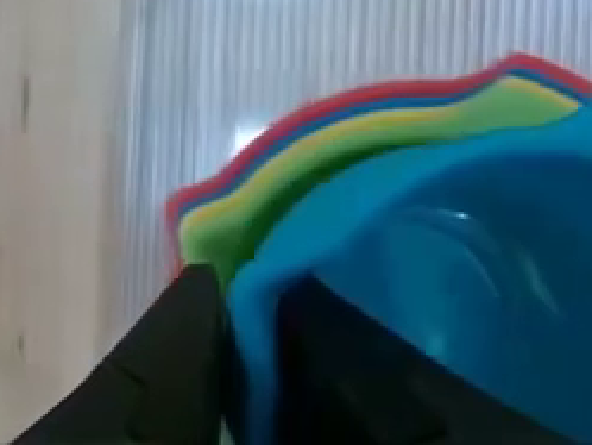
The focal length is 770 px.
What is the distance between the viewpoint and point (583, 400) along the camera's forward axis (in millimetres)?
124

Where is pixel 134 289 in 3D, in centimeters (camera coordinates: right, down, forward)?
(-4.3, 1.7, 19.9)

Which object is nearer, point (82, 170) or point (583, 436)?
point (583, 436)

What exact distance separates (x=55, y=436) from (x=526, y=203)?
0.274ft

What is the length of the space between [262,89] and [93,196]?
5.3cm

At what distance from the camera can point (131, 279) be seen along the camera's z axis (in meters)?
0.20

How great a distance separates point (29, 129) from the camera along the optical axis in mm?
200

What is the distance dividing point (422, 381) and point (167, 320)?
28mm

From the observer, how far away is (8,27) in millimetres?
199

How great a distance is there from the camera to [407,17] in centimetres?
18.9

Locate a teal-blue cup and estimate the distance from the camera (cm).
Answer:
[517, 298], 13.2 cm

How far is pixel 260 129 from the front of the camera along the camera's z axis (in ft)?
0.64

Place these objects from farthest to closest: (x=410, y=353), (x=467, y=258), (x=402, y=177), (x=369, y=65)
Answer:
(x=369, y=65) > (x=467, y=258) > (x=402, y=177) > (x=410, y=353)

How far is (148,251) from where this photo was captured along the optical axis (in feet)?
0.65

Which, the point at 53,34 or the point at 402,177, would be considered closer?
the point at 402,177

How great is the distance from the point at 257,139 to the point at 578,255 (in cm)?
8.9

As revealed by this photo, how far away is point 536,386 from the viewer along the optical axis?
0.421 ft

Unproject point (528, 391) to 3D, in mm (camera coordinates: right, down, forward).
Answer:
(35, 26, 129)
